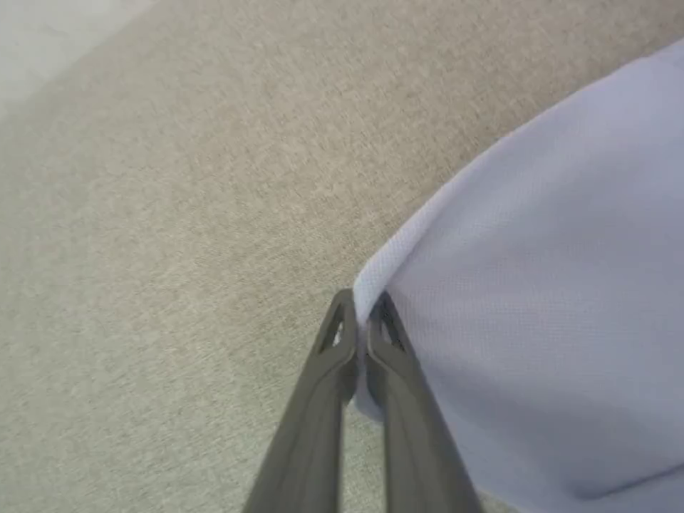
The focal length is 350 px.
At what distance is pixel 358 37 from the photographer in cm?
17.1

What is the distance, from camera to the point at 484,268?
11.4 centimetres

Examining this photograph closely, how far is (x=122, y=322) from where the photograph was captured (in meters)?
0.176

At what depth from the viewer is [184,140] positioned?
191 mm

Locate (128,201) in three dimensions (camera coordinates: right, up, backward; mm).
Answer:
(-112, 29, -193)

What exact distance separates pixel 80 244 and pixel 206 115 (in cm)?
9.7

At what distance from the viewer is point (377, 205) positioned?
145 millimetres

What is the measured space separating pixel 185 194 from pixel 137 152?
49mm

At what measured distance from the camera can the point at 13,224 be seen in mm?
225

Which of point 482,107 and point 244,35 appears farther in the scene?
point 244,35

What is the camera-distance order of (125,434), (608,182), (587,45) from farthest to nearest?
(125,434)
(587,45)
(608,182)

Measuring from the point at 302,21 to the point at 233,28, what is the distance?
46mm

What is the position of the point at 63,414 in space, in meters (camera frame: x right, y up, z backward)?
(-0.135, -0.077, -0.179)

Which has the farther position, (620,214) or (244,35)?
(244,35)

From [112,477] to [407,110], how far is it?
0.209 m

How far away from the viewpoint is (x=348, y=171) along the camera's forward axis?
15.3 centimetres

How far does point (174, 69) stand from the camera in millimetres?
211

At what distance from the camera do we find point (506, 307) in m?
0.109

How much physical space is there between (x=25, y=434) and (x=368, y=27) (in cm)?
26.9

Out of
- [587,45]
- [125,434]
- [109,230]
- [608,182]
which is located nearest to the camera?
[608,182]

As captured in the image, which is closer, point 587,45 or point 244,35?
point 587,45

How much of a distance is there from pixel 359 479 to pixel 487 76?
16.8 centimetres

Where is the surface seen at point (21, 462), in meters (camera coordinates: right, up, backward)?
(-0.162, -0.104, -0.184)
